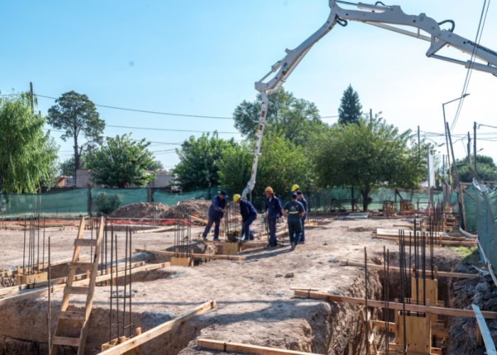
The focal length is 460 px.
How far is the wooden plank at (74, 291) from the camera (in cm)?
525.4
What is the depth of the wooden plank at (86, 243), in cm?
530.5
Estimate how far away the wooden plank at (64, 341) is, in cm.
501.6
